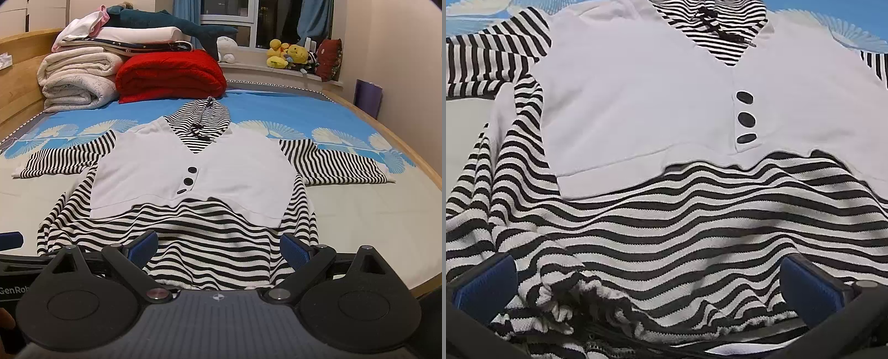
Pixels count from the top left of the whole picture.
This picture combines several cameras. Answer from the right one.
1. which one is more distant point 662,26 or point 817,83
point 662,26
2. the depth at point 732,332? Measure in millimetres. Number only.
249
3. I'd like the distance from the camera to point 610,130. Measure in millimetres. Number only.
404
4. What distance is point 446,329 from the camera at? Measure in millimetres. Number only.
70
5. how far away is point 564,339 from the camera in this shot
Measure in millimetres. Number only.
233
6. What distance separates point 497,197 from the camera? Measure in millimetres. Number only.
279
